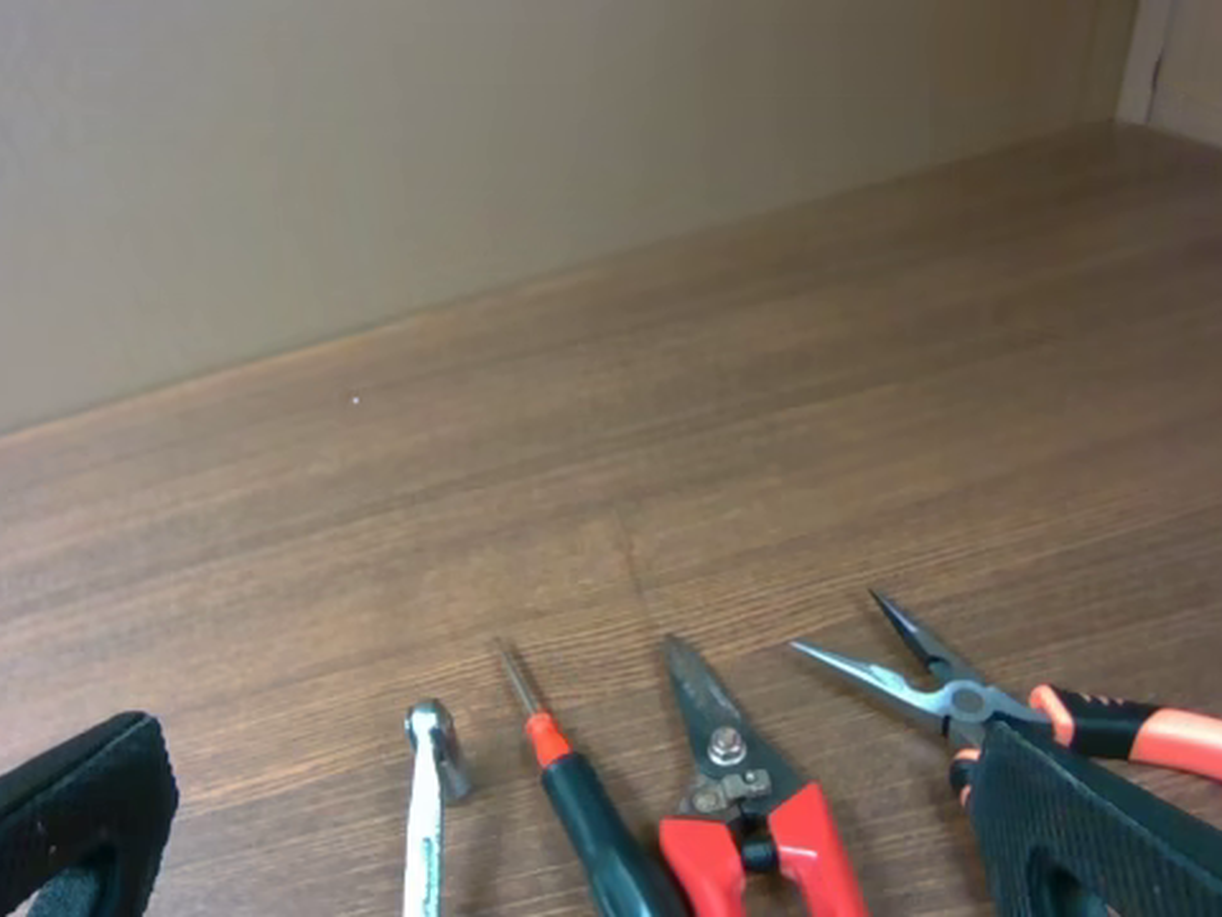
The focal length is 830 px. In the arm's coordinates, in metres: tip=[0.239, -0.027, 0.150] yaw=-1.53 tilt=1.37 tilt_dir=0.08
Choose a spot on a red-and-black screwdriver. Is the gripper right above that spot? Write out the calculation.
Red-and-black screwdriver: at (566, 762)
Where the gripper would land: below the image
Gap right in the image ~ -0.033 m
Gap up in the image ~ 0.103 m
Image right, in the arm's axes = (cos(yaw), sin(yaw)) = (cos(-1.53), sin(-1.53)) = (0.041, -0.999)
Image up, in the arm's axes = (-sin(yaw), cos(yaw)) = (0.999, 0.041)
Move = gap right * image right + gap up * image up = -0.033 * (0.041, -0.999) + 0.103 * (0.999, 0.041) = (0.102, 0.037) m
Target = tip + move = (0.239, -0.027) + (0.102, 0.037) = (0.341, 0.010) m
Distance to move = sqrt(0.102**2 + 0.037**2) = 0.109 m
Lined up (within 0.02 m)? 0.109 >= 0.02, so no
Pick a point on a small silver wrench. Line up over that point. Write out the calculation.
Small silver wrench: at (431, 790)
Where the gripper would land: below the image
Gap right in the image ~ -0.075 m
Gap up in the image ~ 0.094 m
Image right, in the arm's axes = (cos(yaw), sin(yaw)) = (cos(-1.53), sin(-1.53)) = (0.041, -0.999)
Image up, in the arm's axes = (-sin(yaw), cos(yaw)) = (0.999, 0.041)
Move = gap right * image right + gap up * image up = -0.075 * (0.041, -0.999) + 0.094 * (0.999, 0.041) = (0.091, 0.079) m
Target = tip + move = (0.239, -0.027) + (0.091, 0.079) = (0.330, 0.052) m
Distance to move = sqrt(0.091**2 + 0.079**2) = 0.121 m
Already lined up (within 0.02 m)? 0.121 >= 0.02, so no
